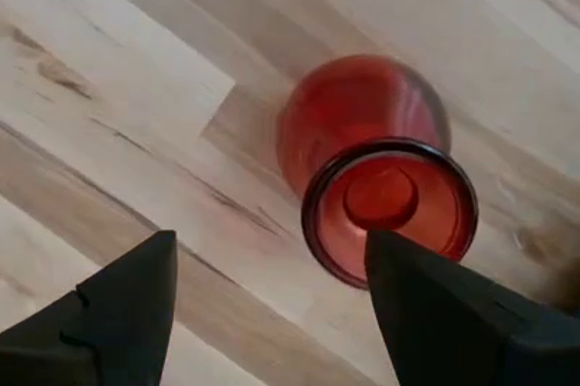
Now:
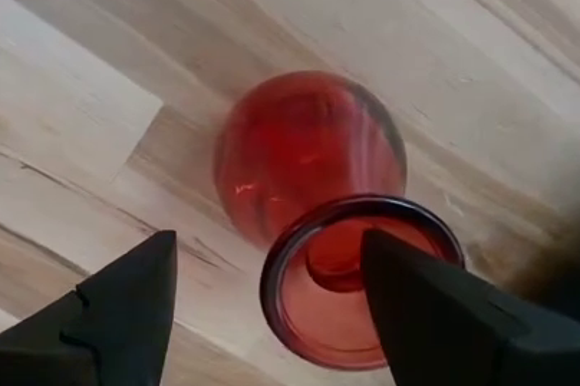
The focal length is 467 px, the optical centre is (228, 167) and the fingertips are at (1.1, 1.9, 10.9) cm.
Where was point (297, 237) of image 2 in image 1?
[329, 177]
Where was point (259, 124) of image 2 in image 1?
[315, 99]
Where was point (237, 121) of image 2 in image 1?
[298, 98]
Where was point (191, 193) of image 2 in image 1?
[256, 164]
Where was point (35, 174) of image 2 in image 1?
[125, 141]
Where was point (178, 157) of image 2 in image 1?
[246, 131]
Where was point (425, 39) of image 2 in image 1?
[478, 28]
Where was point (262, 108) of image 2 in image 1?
[319, 85]
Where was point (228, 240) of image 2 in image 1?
[285, 208]
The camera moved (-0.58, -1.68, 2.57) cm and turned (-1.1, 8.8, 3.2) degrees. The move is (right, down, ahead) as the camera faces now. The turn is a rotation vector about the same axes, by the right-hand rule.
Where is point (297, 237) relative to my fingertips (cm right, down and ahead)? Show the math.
Same point in image 1: (329, 177)
Lens distortion: small
Corrected for the turn = (329, 177) rotated by (1.1, -8.8, -3.2) degrees = (256, 164)
Parallax in y = 164 − 237 = -73 px
Pixels from centre = 164 − 167 = -3 px
Depth = (focal length × move down − pixels from centre × move ahead) / parallax = (467 × (-1.68) − (-3) × 2.57) / (-73) = (-784.56 − (-7.71)) / (-73) = -776.85 / (-73) = 10.6 cm
Right of the camera = (x − centre x) × depth / focal length = (297 − 228) × 10.6 / 467 = 1.6 cm
Down from the camera = (y − centre y) × depth / focal length = (237 − 167) × 10.6 / 467 = 1.6 cm
From the fingertips = (right, down, depth) − fingertips = (1.6, 1.6, 10.6) − (1.1, 1.9, 10.9) = (0.5, -0.3, -0.3) cm
Would closing now pinch that exact spot? yes
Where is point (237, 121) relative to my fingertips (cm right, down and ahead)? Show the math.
Same point in image 1: (298, 98)
Lens distortion: small
Corrected for the turn = (298, 98) rotated by (1.1, -8.8, -3.2) degrees = (222, 88)
Parallax in y = 88 − 121 = -33 px
Pixels from centre = 88 − 167 = -79 px
Depth = (focal length × move down − pixels from centre × move ahead) / parallax = (467 × (-1.68) − (-79) × 2.57) / (-33) = (-784.56 − (-203.03)) / (-33) = -581.53 / (-33) = 17.6 cm
Right of the camera = (x − centre x) × depth / focal length = (237 − 228) × 17.6 / 467 = 0.3 cm
Down from the camera = (y − centre y) × depth / focal length = (121 − 167) × 17.6 / 467 = -1.7 cm
From the fingertips = (right, down, depth) − fingertips = (0.3, -1.7, 17.6) − (1.1, 1.9, 10.9) = (-0.8, -3.6, 6.7) cm
Would closing now pinch that exact spot? no
